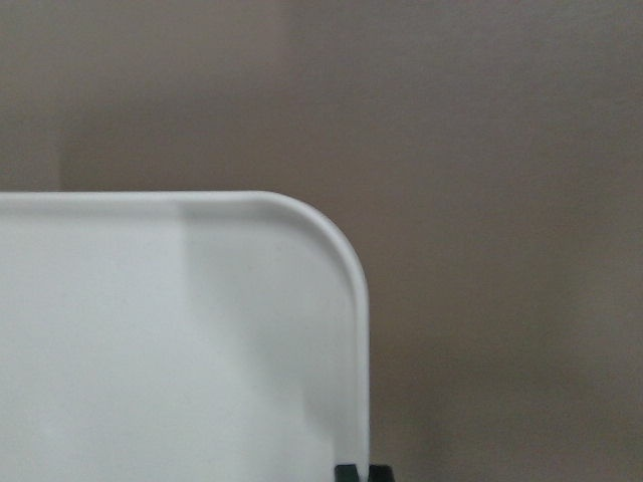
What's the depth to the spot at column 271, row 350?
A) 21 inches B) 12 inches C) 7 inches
C
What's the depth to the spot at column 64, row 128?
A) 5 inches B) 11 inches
B
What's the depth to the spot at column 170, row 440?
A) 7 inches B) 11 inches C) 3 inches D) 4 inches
A
